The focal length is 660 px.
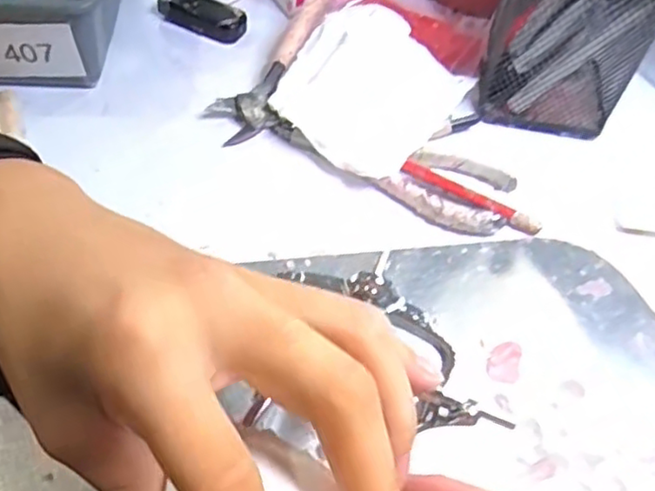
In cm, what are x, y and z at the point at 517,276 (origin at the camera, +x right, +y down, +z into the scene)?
(9.2, 1.5, 34.1)

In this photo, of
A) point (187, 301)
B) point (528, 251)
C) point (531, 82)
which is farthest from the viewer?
point (531, 82)

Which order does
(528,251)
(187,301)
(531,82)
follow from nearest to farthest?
(187,301) < (528,251) < (531,82)

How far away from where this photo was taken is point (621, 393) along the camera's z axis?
1.010 ft

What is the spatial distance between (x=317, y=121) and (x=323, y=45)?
0.164 feet

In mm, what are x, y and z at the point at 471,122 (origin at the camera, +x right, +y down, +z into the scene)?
(82, -72, 398)

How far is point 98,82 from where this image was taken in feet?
1.28

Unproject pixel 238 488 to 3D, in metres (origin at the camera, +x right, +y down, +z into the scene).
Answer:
(-0.020, 0.055, 0.151)

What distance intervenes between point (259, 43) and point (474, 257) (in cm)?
20.9

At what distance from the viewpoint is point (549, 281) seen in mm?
340

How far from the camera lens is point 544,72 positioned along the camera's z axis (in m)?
0.38

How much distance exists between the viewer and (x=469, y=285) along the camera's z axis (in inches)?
13.19

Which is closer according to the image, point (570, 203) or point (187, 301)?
point (187, 301)

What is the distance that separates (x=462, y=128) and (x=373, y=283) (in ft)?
0.63

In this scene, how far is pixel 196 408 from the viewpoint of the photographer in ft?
0.51

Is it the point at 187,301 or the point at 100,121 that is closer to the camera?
the point at 187,301

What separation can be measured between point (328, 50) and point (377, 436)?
0.878ft

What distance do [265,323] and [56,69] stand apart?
0.921 feet

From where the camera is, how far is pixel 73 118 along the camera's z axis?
0.38 metres

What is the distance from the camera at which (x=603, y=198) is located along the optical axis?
37.9cm

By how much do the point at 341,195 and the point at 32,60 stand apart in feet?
0.64

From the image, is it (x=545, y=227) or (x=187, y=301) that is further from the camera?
(x=545, y=227)

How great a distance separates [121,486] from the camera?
0.19 m
